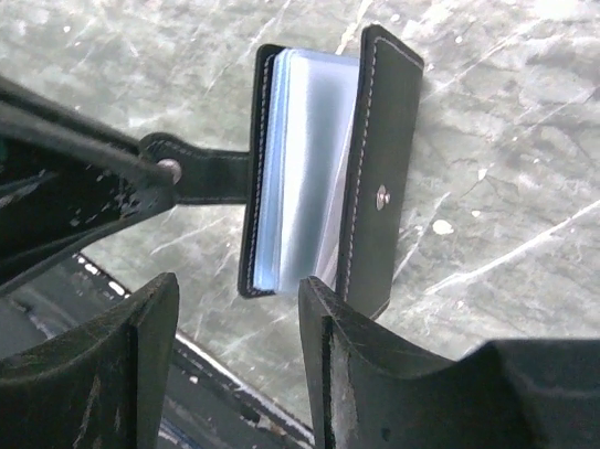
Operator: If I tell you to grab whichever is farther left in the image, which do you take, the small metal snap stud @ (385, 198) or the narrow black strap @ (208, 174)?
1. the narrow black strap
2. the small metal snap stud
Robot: 1
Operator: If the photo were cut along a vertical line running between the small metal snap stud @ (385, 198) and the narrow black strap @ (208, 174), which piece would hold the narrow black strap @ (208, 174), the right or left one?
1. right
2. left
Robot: 2
